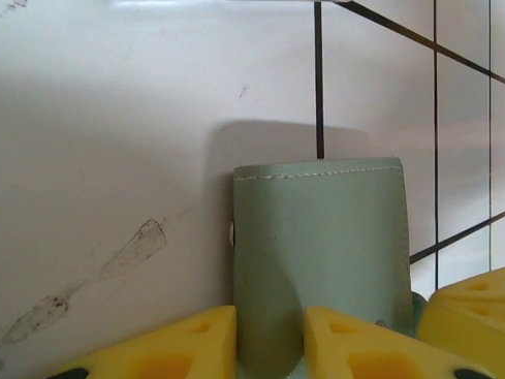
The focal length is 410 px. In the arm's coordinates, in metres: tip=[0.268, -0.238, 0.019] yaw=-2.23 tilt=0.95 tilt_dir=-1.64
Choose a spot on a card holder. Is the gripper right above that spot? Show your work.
Card holder: at (318, 235)
Spot straight below the gripper: (270, 324)
Offset right in the picture ≈ 0.015 m
Offset up in the picture ≈ 0.019 m
Picture right, in the arm's axes = (cos(yaw), sin(yaw)) = (cos(-2.23), sin(-2.23)) = (-0.612, -0.790)
Picture up, in the arm's axes = (-sin(yaw), cos(yaw)) = (0.790, -0.612)
Move = offset right · picture right + offset up · picture up = 0.015 · (-0.612, -0.790) + 0.019 · (0.790, -0.612) = (0.006, -0.023) m
Target = tip + move = (0.268, -0.238) + (0.006, -0.023) = (0.274, -0.261) m
Distance to move = √(0.006² + (-0.023)²) = 0.024 m
Lined up (within 0.02 m)? 0.024 ≥ 0.02, so no
